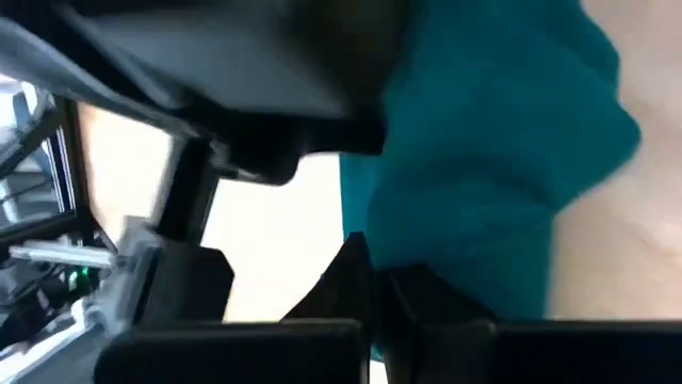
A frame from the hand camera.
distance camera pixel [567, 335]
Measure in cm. Looks like 3.5 cm.
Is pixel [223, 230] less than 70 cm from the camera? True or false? True
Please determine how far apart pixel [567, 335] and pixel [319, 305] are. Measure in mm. It comes to 39 mm.
